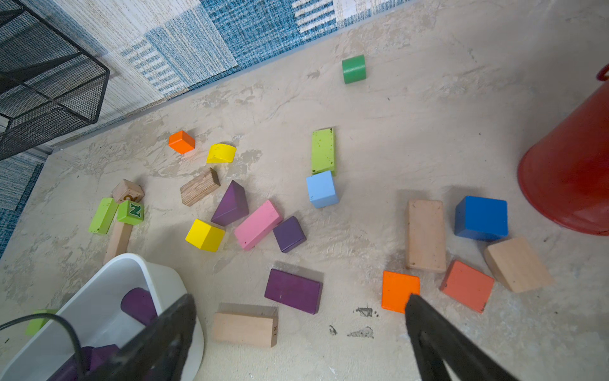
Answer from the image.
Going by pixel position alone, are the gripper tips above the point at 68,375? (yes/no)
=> Yes.
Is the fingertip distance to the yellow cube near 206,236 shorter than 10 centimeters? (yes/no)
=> no
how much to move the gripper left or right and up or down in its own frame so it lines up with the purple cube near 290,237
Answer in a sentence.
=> The sideways and vertical offset from the gripper's axis to the purple cube near 290,237 is 1.4 centimeters left and 7.4 centimeters down.
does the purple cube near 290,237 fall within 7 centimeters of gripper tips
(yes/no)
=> no
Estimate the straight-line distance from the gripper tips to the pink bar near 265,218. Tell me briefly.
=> Something like 18.7 centimeters.
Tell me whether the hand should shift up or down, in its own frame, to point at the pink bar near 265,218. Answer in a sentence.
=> For pointing at the pink bar near 265,218, the required vertical shift in the tool frame is down.
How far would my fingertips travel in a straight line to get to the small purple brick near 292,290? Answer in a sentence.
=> I'd put it at 14.8 centimeters.
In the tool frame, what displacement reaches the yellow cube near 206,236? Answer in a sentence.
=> Shift 12.4 centimeters left, 8.6 centimeters down and 15.8 centimeters forward.
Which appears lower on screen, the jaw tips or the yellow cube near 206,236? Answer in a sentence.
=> In the camera image, the jaw tips appear lower than the yellow cube near 206,236.
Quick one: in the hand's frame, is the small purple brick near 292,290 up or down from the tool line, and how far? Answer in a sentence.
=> Shift 10.8 centimeters down.
